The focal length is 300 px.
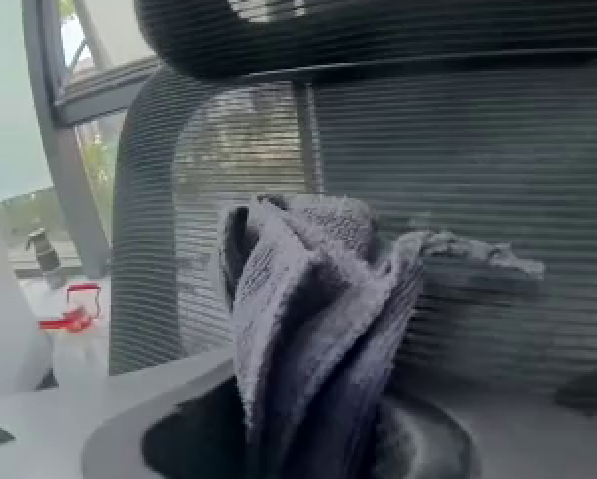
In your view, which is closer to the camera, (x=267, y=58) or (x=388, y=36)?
(x=388, y=36)

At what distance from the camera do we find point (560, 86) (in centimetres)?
9.8

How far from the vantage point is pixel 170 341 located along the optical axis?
0.180m

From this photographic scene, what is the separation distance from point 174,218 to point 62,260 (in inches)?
57.24

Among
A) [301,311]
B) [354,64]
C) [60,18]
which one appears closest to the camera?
[301,311]

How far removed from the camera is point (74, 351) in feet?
2.193

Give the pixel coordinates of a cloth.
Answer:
(311, 323)

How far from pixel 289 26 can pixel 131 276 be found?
187mm

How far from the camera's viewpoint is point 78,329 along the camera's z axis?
0.678m

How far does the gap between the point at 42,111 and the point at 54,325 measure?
0.809 m

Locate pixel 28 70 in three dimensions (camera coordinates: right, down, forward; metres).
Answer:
(-1.019, -0.602, 0.778)

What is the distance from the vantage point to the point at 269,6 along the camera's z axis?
120mm

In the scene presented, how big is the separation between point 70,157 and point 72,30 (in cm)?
53.5

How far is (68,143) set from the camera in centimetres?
95.5

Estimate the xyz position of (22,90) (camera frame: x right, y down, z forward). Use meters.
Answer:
(-1.176, -0.596, 0.895)

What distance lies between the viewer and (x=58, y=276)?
113.5 centimetres

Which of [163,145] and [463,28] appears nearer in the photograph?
[463,28]

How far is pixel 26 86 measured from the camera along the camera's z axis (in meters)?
0.888
